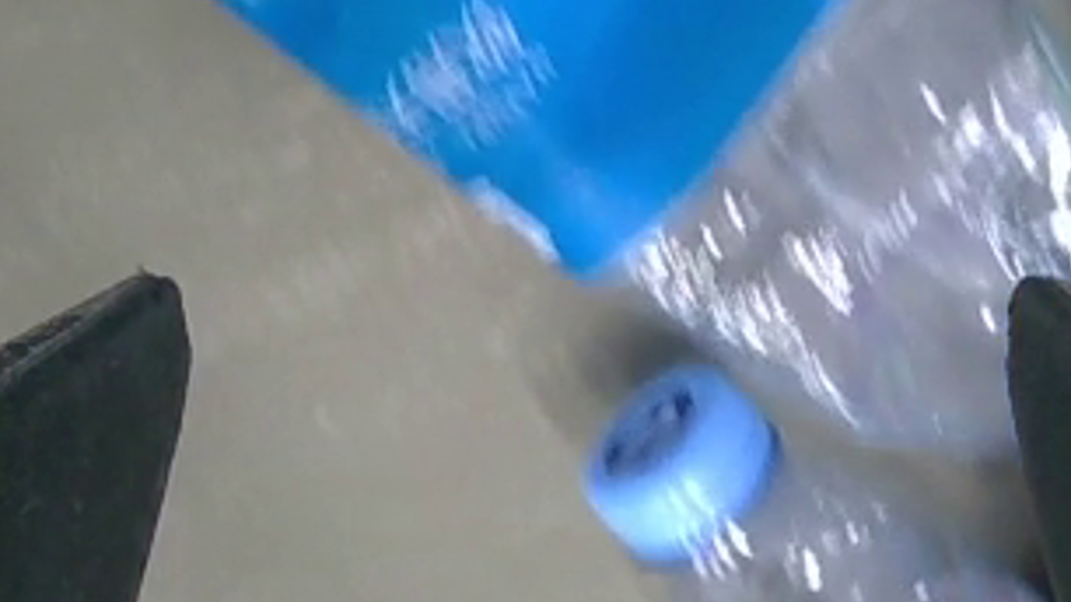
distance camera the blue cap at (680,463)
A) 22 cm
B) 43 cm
A)
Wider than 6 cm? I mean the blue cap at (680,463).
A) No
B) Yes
A)
